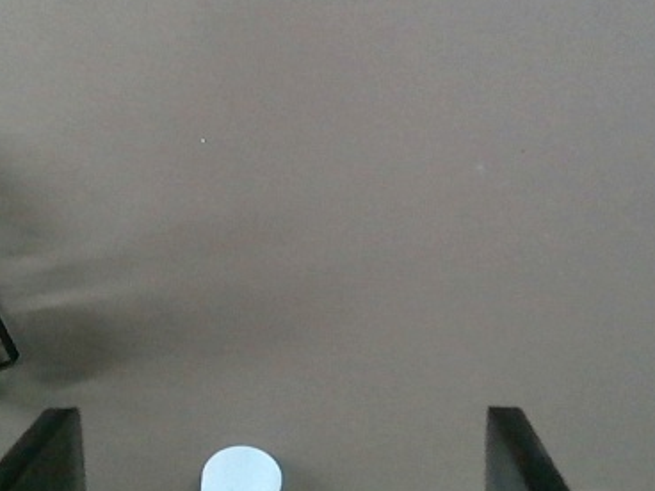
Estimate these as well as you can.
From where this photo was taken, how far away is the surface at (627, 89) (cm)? 56.7cm
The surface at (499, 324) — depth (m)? 0.637m
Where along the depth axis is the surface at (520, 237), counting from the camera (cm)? 60.8cm
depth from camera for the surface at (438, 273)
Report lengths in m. 0.617m
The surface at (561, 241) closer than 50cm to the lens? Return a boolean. False
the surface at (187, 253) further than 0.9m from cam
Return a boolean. False
